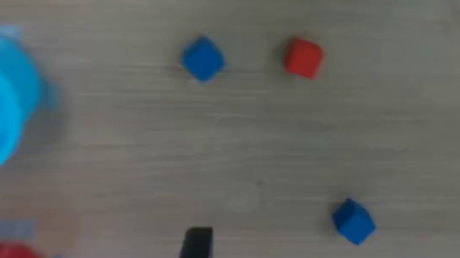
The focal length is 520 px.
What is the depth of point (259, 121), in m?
0.46
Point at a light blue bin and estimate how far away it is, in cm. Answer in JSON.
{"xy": [11, 79], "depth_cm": 37.4}
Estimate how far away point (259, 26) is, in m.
0.44
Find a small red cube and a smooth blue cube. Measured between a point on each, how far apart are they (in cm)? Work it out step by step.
Small red cube: pixel (305, 55), depth ≈ 42.4 cm
Smooth blue cube: pixel (203, 59), depth ≈ 41.7 cm
Offset across the image ≈ 8.3 cm
Depth offset = 42.4 − 41.7 = 0.7 cm
Total distance = √(offset across the image² + depth offset²) = √(8.3² + 0.7²) = 8.3 cm
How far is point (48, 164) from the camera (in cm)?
45.7
